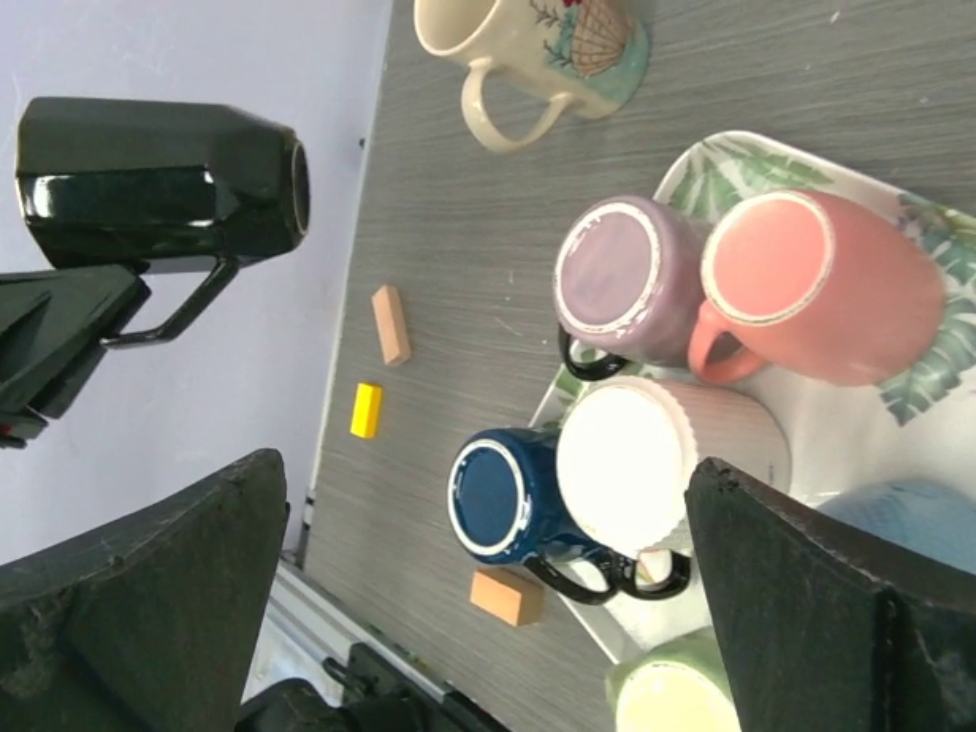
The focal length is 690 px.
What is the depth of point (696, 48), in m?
0.440
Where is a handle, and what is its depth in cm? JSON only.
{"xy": [499, 143], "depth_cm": 41.9}
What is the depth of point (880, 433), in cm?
33.6
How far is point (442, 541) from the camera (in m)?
0.579
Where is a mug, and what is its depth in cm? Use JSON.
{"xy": [821, 285], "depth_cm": 26.2}
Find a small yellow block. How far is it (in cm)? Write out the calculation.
Pixel: (369, 392)
Endpoints: (362, 436), (371, 384)
Size in pixels = sqrt((371 - 362)**2 + (436 - 384)**2) = 53 px
True size ~ 5.1 cm
Depth = focal length * true size / size in pixels = 690 * 5.1 / 53 = 66.4 cm
